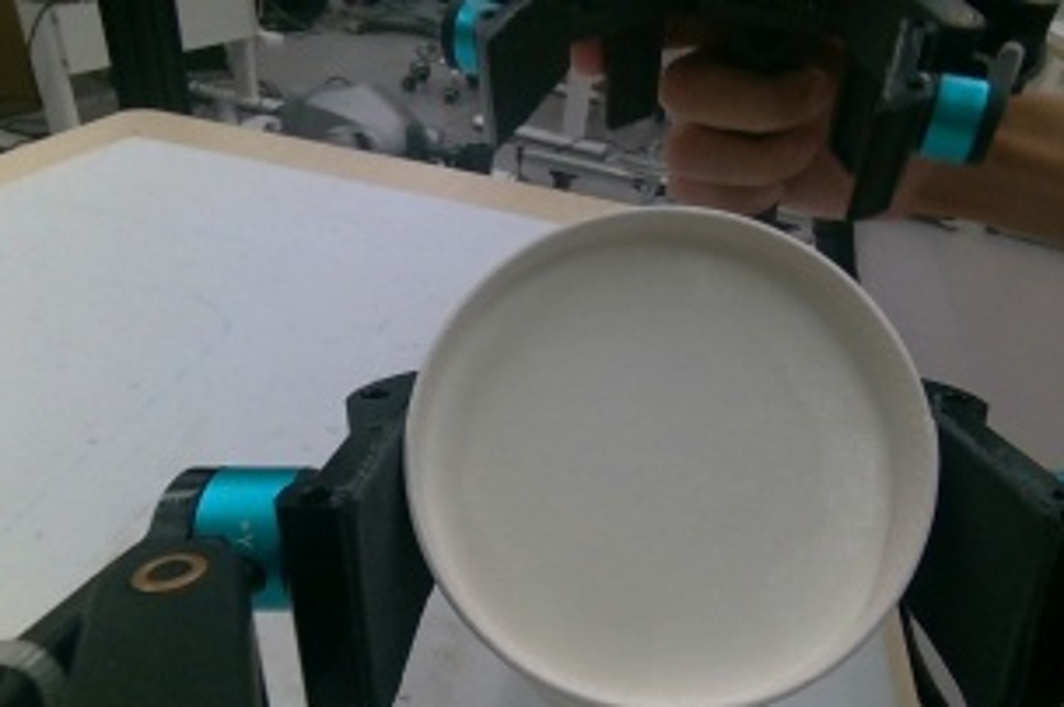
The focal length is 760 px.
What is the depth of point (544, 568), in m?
0.080
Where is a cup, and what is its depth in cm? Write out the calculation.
Pixel: (670, 474)
Opposite edges: (490, 644), (848, 285)
Apparent span = √((848 − 490)² + (644 − 285)²) = 507 px
Actual span ≈ 5.3 cm
Depth = focal length × actual span / apparent span = 760 × 5.3 / 507 = 7.9 cm
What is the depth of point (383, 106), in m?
1.914
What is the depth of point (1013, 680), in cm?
7.9
